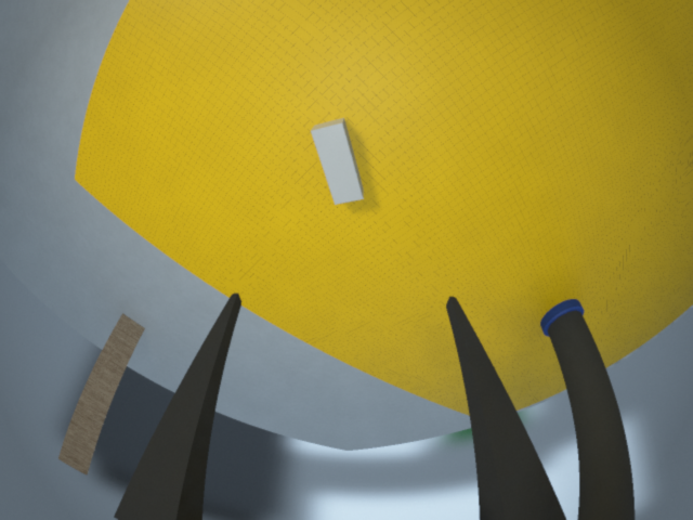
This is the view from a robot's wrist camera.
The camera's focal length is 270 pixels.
Judging by depth only, is the surface at [125, 47] nearer to the viewer than the surface at [399, 384]? Reply YES or NO. Answer: YES
What's the range from the camera to the block near [338, 160], in centimeters? Leave out the unit. Answer: 23
What distance is the surface at [379, 286] from the camera at, in centimeters? Leave out the unit. Answer: 36
Taking depth into account, what's the distance between the surface at [379, 286] and the block near [338, 160], in centimeters? Leave out the unit. Answer: 19
So how far away from us is the surface at [133, 215] in this picture, in centimeters? Leave out the unit. Answer: 30
Distance from the surface at [133, 215] to the surface at [399, 384], in centimeters? Leave out the unit. Answer: 60
Identify the one closer to the camera: the surface at [292, 388] or the surface at [507, 85]. Answer: surface at [507, 85]
